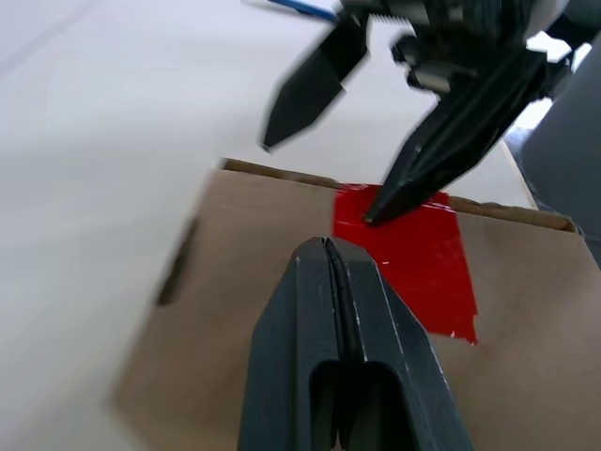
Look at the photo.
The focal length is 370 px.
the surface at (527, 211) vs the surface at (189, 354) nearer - the surface at (189, 354)
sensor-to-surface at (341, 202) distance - 0.134 meters
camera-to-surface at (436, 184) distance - 0.135 meters
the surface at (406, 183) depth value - 0.132 meters
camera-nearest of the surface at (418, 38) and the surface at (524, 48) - the surface at (524, 48)
